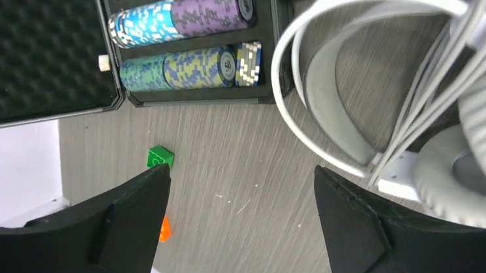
Is there more horizontal room between the white headset and the right edge of the photo than between it and the left edge?
A: yes
B: no
B
Suppose someone pokes the small green block at (160, 156) so it slides right in the picture; does it go away from the centre or toward the centre of the frame?
A: away from the centre
B: toward the centre
B
If the photo were cut along a vertical line running between the small green block at (160, 156) and the white headset, which piece would hold the small green block at (160, 156), the left or right one?
A: left
B: right
A
